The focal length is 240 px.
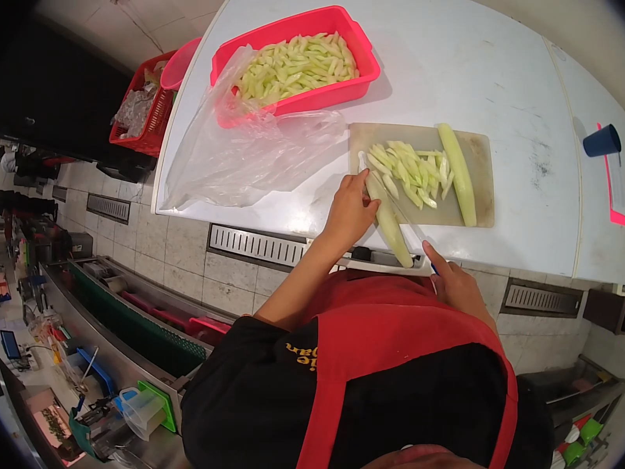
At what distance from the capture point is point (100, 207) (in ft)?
5.991

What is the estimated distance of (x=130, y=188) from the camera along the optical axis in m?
1.712

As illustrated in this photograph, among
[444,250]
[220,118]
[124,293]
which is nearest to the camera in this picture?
[220,118]

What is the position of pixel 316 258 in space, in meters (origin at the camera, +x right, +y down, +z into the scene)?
(0.005, 0.035, 0.348)

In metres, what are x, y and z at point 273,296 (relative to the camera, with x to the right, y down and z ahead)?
(-0.064, 0.100, 0.380)

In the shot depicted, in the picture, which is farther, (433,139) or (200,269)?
(200,269)

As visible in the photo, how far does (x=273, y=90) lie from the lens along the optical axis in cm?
39.2

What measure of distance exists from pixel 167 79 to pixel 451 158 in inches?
44.55

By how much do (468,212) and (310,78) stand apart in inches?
15.36

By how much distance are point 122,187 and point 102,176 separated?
2.286 feet

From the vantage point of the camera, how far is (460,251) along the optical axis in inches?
15.74

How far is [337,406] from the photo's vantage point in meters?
0.143

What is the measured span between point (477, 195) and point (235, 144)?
1.507 ft

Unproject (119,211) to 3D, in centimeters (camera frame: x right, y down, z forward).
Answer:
(-186.6, -22.2, 176.6)

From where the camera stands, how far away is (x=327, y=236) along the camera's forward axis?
1.157 feet

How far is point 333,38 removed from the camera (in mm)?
392

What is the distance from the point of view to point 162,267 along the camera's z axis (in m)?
1.623

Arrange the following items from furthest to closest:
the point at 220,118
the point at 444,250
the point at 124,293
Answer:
the point at 124,293
the point at 444,250
the point at 220,118

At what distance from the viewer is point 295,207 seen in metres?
0.451

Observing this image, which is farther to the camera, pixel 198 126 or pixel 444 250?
pixel 444 250

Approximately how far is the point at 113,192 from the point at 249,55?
7.778ft

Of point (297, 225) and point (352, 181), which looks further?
point (297, 225)

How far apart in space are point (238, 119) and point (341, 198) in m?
0.217
